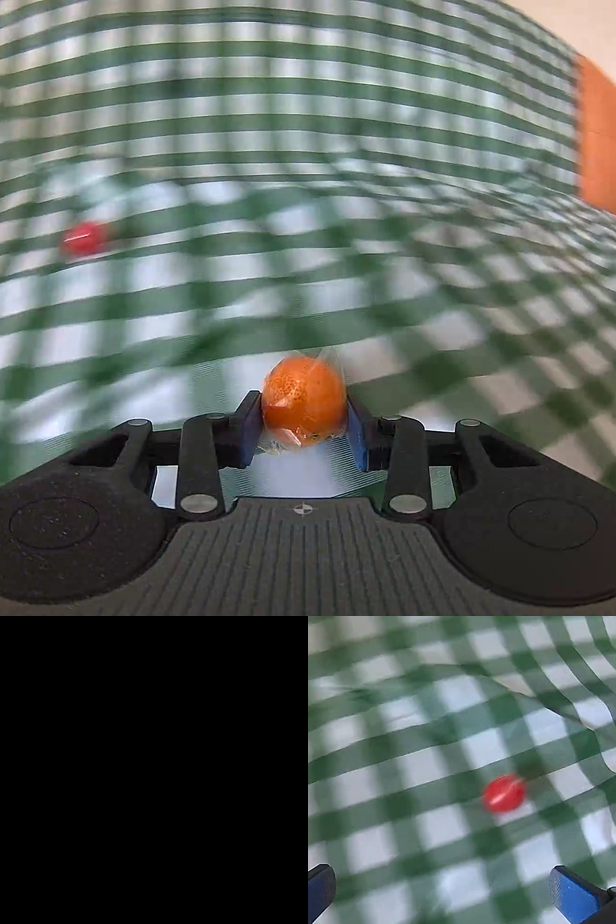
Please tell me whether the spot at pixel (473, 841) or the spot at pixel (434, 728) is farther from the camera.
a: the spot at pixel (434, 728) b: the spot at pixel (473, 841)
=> a: the spot at pixel (434, 728)
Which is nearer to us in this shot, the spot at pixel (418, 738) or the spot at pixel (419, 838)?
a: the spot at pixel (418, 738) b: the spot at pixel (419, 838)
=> b: the spot at pixel (419, 838)
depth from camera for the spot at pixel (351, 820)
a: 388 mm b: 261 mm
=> b: 261 mm
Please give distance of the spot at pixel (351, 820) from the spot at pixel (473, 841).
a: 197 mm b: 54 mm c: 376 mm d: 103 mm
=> d: 103 mm
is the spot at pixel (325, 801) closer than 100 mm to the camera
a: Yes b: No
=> b: No
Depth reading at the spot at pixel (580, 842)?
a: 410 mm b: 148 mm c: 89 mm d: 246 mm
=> d: 246 mm
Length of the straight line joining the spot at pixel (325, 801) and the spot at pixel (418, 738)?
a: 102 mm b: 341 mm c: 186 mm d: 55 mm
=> a: 102 mm
